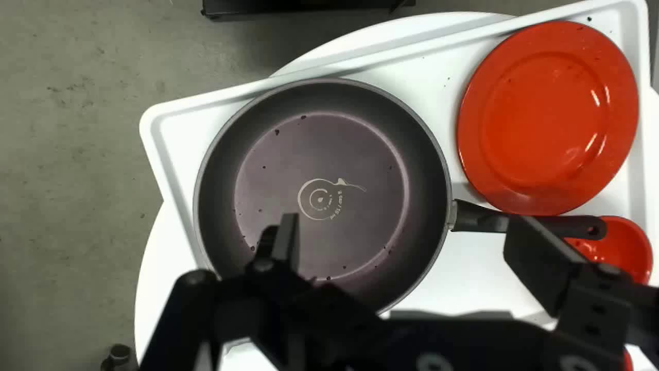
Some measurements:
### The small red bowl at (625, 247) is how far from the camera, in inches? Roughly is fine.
Approximately 21 in.

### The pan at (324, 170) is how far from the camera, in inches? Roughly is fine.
Approximately 20 in.

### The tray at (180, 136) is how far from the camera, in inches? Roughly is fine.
Approximately 18 in.

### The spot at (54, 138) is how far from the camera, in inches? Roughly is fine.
Approximately 46 in.

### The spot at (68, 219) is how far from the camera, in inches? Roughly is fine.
Approximately 48 in.

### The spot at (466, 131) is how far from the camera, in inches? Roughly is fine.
Approximately 20 in.

